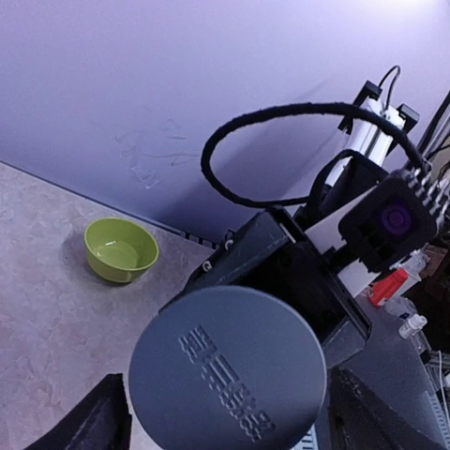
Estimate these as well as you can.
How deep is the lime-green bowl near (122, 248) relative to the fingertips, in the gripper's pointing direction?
37.7 cm

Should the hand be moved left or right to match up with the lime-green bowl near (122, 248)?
Left

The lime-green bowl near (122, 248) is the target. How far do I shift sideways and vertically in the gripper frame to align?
Left: 16.0 cm; down: 16.8 cm

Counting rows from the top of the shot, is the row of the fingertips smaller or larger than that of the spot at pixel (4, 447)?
Smaller

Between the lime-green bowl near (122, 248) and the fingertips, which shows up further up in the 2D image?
The lime-green bowl near (122, 248)

